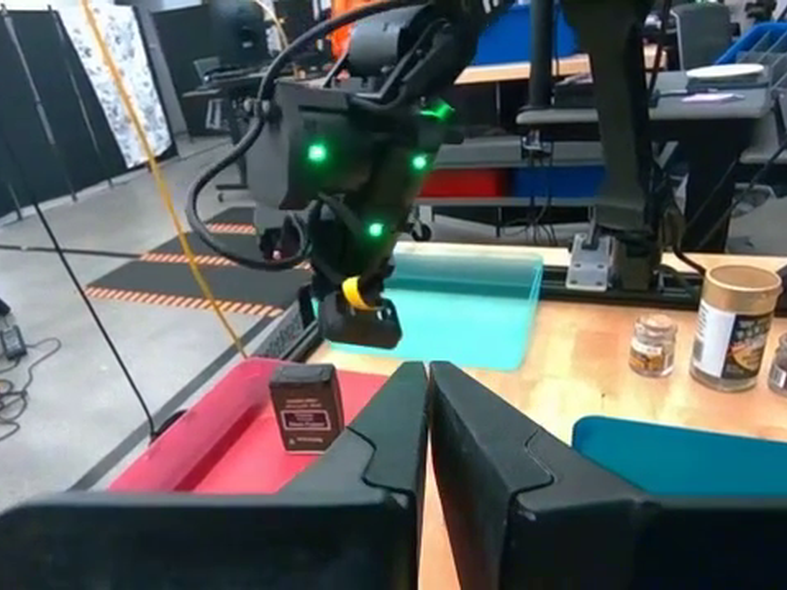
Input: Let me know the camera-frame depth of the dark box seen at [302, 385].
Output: ~0.461 meters
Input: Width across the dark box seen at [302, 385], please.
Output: ~0.062 meters
